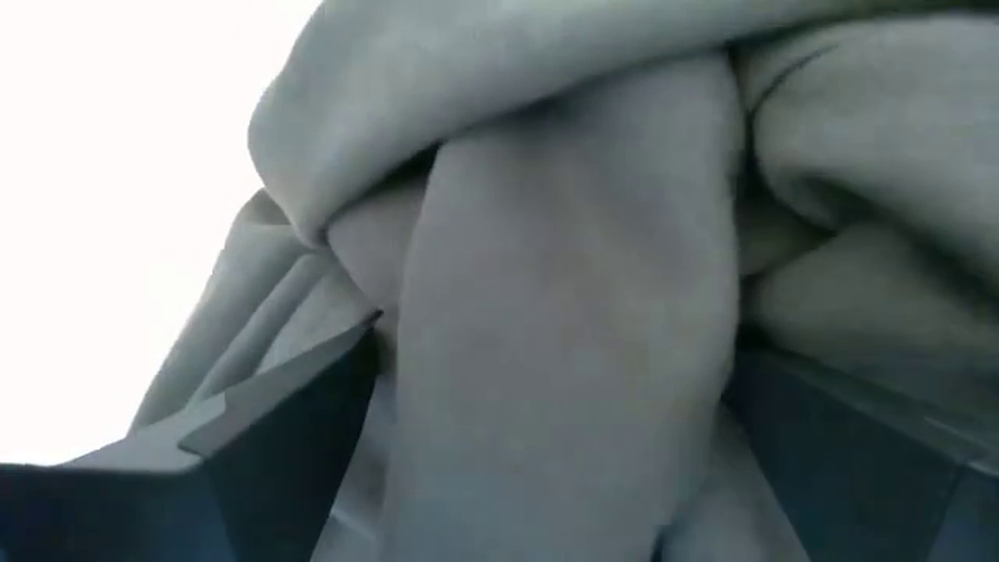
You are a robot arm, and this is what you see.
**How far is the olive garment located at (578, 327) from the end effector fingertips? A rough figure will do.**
31 mm

